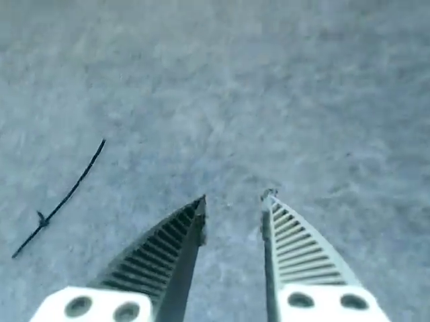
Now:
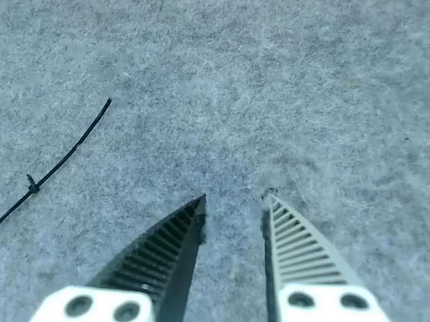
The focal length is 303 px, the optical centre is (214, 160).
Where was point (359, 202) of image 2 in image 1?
[317, 209]
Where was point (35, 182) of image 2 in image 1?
[45, 217]
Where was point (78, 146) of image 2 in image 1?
[80, 182]
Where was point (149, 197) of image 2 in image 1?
[146, 221]
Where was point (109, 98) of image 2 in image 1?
[104, 139]
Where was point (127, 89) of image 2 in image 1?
[118, 130]
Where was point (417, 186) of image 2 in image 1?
[361, 193]
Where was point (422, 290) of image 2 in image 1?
[372, 276]
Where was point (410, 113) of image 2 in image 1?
[351, 134]
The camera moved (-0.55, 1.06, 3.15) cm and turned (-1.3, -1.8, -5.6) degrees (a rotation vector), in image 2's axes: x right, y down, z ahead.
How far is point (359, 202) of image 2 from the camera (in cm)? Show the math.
Match in image 1: (317, 209)
Lens distortion: small
Corrected for the turn = (317, 209) rotated by (1.3, 1.8, 5.6) degrees = (322, 213)
Parallax in x = 322 − 359 = -37 px
Pixels from centre = 322 − 214 = 108 px
Depth = (focal length × move right − pixels from centre × move ahead) ÷ parallax = (303 × (-0.55) − 108 × 3.15) ÷ (-37) = (-166.65 − 340.2) ÷ (-37) = -506.85 ÷ (-37) = 13.7 cm
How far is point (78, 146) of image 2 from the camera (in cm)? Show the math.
Match in image 1: (80, 182)
Lens distortion: small
Corrected for the turn = (80, 182) rotated by (1.3, 1.8, 5.6) degrees = (90, 162)
Parallax in y = 162 − 146 = 16 px
Pixels from centre = 162 − 160 = 2 px
Depth = (focal length × move down − pixels from centre × move ahead) ÷ parallax = (303 × 1.06 − 2 × 3.15) ÷ 16 = (321.18 − 6.3) ÷ 16 = 314.88 ÷ 16 = 19.7 cm
